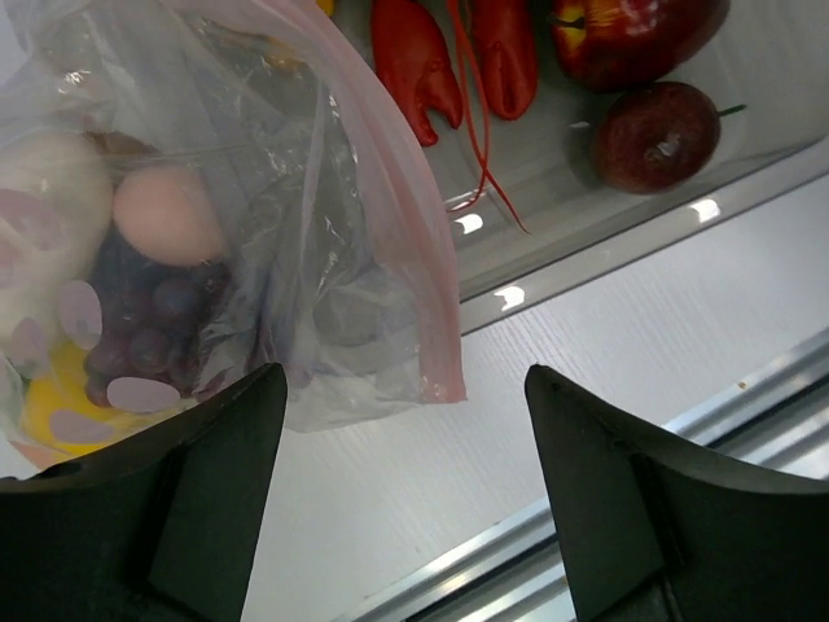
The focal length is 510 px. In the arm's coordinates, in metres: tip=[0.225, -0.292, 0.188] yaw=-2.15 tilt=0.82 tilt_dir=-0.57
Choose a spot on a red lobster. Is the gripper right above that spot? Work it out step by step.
Red lobster: pixel (421, 65)
Spot straight below the gripper: (416, 334)
Gap right in the picture ≈ 0.002 m
Gap up in the picture ≈ 0.156 m
Picture right, in the arm's axes = (cos(yaw), sin(yaw)) = (cos(-2.15), sin(-2.15)) = (-0.547, -0.837)
Picture up, in the arm's axes = (-sin(yaw), cos(yaw)) = (0.837, -0.547)
Move = gap right × picture right + gap up × picture up = 0.002 × (-0.547, -0.837) + 0.156 × (0.837, -0.547) = (0.129, -0.087) m
Goal = tip + move = (0.225, -0.292) + (0.129, -0.087) = (0.354, -0.379) m
Length of the move = √(0.129² + (-0.087)²) = 0.156 m
Lined up (within 0.02 m)? 0.156 ≥ 0.02, so no
